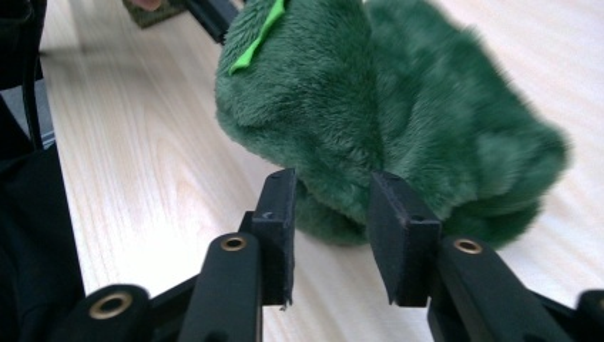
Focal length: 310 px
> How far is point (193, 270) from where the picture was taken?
16.9 centimetres
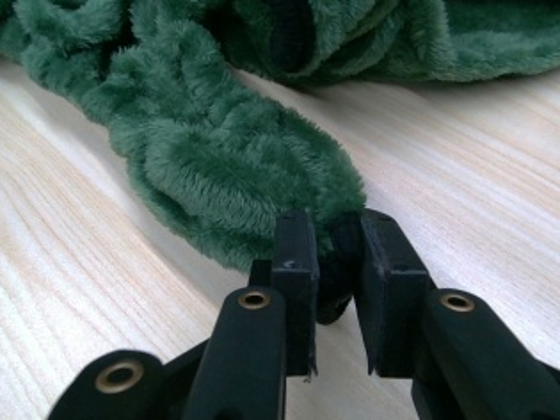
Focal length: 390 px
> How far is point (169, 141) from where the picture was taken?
10.3 centimetres
